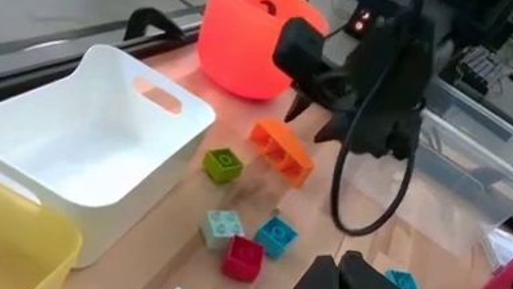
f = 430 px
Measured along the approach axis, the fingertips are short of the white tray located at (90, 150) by 313 millimeters.
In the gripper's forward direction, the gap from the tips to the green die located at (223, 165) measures 361 millimeters.
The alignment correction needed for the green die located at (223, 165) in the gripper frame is 88 millimeters to the left and 73 millimeters down.
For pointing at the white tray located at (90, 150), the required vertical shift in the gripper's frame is down.
